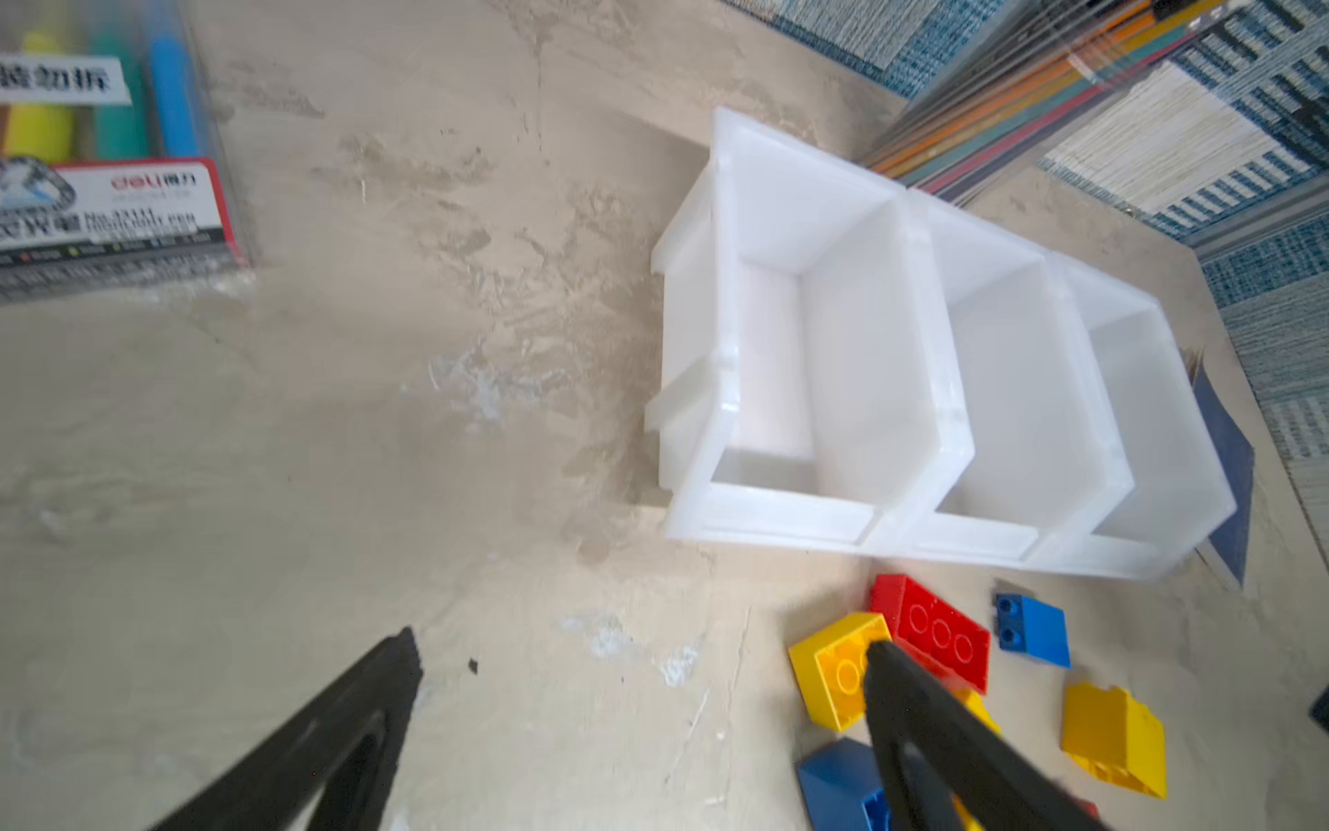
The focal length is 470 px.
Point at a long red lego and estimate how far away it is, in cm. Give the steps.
Position in the image: (934, 633)
Opposite edges: (872, 592), (988, 670)
Size in the image = √((988 - 872)² + (670 - 592)²) = 140 px
Physical size ≈ 7.1 cm
Distance from the camera = focal length · physical size / size in the image = 470 · 7.1 / 140 = 23.8 cm
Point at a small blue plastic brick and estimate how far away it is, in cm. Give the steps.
Position in the image: (1031, 624)
Opposite edges: (1027, 654), (1041, 602)
Size in the image = √((1041 - 1027)² + (654 - 602)²) = 54 px
Physical size ≈ 3.2 cm
Distance from the camera = focal length · physical size / size in the image = 470 · 3.2 / 54 = 27.9 cm
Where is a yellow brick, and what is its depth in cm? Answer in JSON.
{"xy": [1114, 742], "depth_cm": 26.6}
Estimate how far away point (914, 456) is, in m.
0.214
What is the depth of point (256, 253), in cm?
20.1
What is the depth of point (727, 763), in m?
0.207
